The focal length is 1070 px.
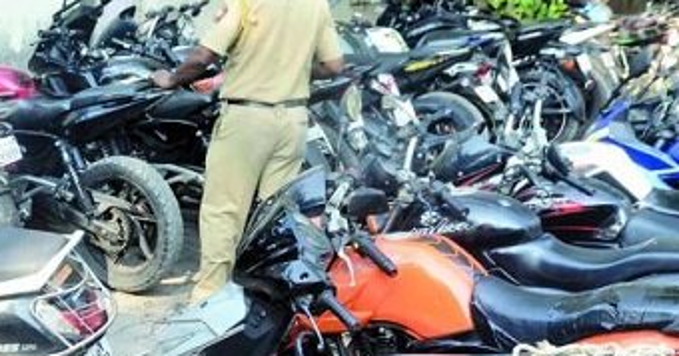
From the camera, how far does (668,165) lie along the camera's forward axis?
5481 mm

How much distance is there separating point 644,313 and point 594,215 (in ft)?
4.55

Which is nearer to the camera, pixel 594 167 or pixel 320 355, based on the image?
pixel 320 355

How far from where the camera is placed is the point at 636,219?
4.31 m

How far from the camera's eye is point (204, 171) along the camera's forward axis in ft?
18.1

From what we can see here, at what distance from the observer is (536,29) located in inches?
355

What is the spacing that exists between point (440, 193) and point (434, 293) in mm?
535

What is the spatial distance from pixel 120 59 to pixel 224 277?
2.48 m

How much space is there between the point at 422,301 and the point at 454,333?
142 mm

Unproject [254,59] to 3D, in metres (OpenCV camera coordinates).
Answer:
(-0.38, -0.53, 4.82)

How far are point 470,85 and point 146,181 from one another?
11.2 ft

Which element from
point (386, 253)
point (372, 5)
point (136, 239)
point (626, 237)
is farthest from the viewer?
point (372, 5)

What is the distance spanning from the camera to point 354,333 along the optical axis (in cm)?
362

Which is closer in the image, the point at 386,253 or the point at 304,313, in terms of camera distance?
the point at 304,313

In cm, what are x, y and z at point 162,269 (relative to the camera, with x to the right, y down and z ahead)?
(-87, 45, 522)

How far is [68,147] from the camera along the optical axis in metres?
5.35

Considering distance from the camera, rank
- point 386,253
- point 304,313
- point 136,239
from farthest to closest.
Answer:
point 136,239
point 386,253
point 304,313

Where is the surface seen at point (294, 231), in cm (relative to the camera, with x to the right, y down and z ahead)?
(-12, 14, 288)

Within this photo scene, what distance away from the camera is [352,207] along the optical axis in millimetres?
3432

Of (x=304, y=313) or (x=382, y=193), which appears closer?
(x=304, y=313)

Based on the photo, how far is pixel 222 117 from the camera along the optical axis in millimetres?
4950

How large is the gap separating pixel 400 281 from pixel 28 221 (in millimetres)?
2561

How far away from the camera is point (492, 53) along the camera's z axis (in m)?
8.28
